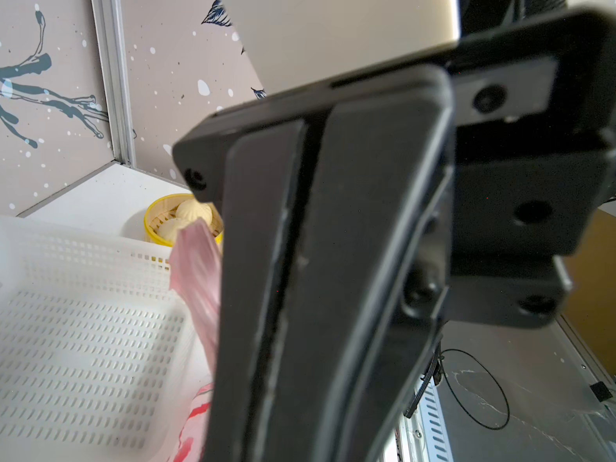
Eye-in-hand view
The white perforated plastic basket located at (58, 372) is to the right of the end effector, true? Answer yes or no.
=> no
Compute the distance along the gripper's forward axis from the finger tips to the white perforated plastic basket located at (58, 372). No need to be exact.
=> 7 inches
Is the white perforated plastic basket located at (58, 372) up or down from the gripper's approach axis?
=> down
